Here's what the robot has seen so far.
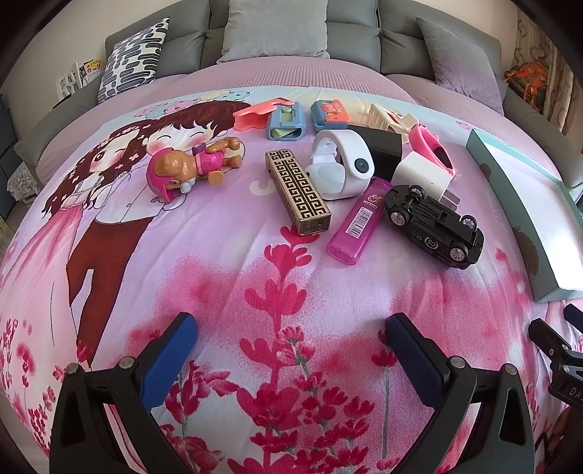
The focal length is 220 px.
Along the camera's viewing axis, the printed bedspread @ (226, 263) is 4.8 inches out.
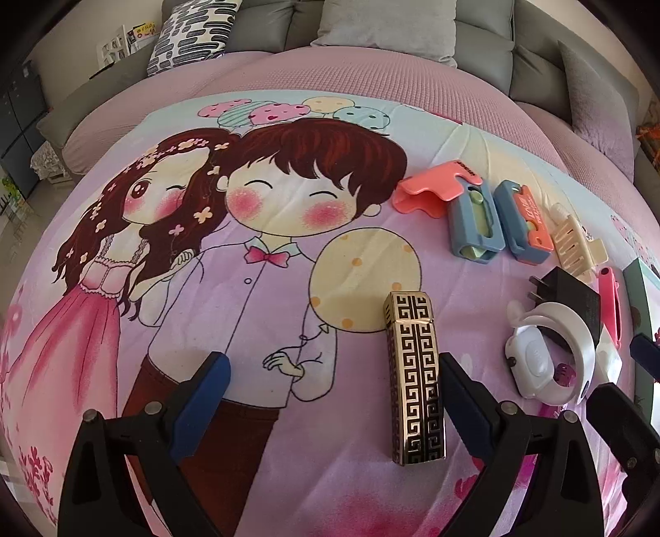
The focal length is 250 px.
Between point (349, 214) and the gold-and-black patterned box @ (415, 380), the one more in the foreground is the gold-and-black patterned box @ (415, 380).
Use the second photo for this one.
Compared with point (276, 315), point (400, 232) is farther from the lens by 0.9 inches.
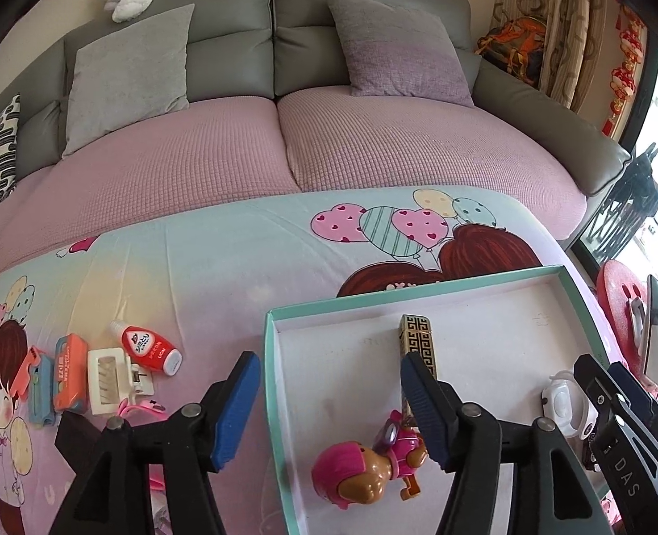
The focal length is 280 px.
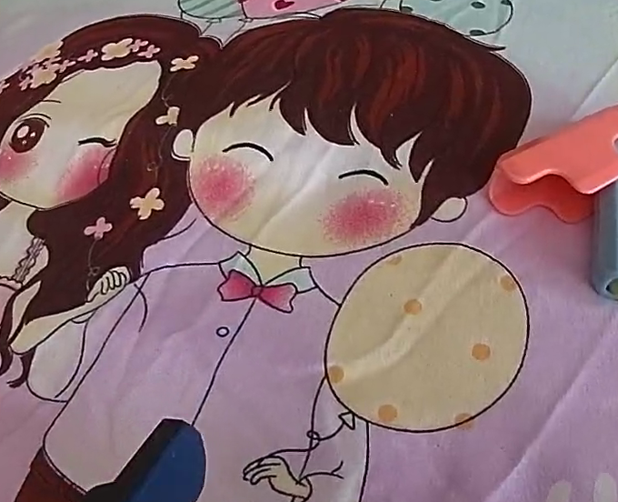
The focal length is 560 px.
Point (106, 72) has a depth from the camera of 9.8 inches.
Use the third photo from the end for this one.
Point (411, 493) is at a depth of 3.2 inches.
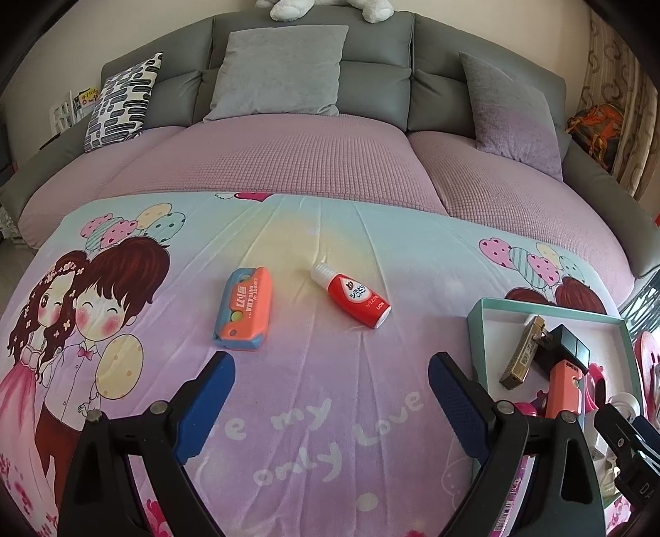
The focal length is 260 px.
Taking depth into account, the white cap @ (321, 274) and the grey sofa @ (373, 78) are 31.0 inches apart.
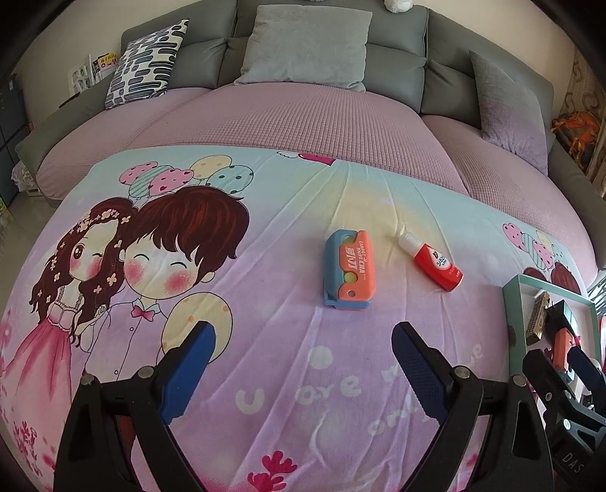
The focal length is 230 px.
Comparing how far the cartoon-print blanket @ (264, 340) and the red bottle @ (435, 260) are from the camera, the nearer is the cartoon-print blanket.
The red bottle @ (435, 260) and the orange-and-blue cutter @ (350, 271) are 3.5 inches apart.
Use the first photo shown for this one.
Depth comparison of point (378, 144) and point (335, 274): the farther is point (378, 144).
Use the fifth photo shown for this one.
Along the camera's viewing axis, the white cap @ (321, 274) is 8.7 inches out.
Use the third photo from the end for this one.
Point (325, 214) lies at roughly 7.7 inches from the camera.
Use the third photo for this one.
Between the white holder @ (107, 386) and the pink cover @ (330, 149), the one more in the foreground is the white holder.
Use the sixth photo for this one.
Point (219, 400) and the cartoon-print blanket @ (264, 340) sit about 2.3 inches from each other.
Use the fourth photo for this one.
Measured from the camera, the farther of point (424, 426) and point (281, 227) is point (281, 227).
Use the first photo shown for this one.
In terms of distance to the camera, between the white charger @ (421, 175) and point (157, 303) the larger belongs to the white charger @ (421, 175).
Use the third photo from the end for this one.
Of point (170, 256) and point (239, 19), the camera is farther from point (239, 19).
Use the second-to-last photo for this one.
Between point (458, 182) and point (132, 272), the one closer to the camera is point (132, 272).
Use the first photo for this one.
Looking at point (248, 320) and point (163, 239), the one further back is point (163, 239).
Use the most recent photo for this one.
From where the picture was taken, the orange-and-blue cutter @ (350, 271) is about 7.1 inches away.
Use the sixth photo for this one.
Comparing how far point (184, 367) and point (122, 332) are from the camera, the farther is point (122, 332).
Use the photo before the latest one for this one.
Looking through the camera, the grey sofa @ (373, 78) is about 26.0 inches away.
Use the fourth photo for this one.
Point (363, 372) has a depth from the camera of 6.4 inches.
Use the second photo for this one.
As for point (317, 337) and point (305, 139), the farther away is point (305, 139).
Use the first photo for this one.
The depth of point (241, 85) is 14.1 inches.
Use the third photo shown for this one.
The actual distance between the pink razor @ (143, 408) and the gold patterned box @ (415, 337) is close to 7.3 inches.
